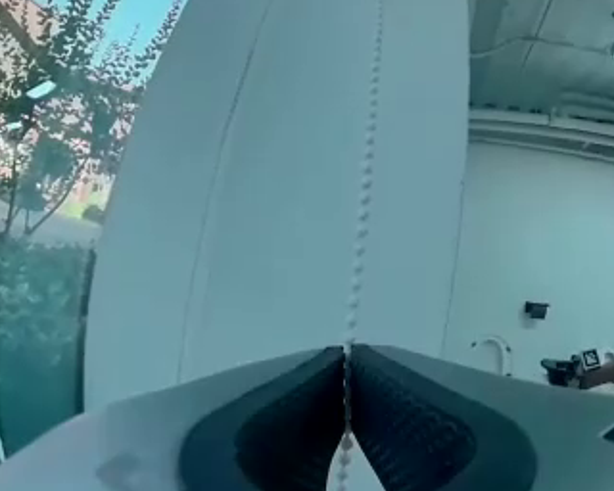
What's the distance between pixel <528, 307> and the white wall at <565, 244>, in meters? Round it.
0.7
Need depth of the white wall at <565, 244> from the camera. In meters, please. Round it.
2.1
i need the depth for pixel <572, 225>
In meters, please. Round it.
2.1
In this image, is pixel <559, 319> over 4 m away from the camera?
no
need distance pixel <559, 319> to pixel <578, 89>
In meters, please. Round it.
2.0
From the camera, how far is pixel <578, 89>, in meters? Round it.
1.6
Depth reading at pixel <528, 307>, in meters? Round it.
2.1
Not the pixel distance, the real one: how far is pixel <588, 192> from pixel <572, 225>, in meters? Round it.
0.4
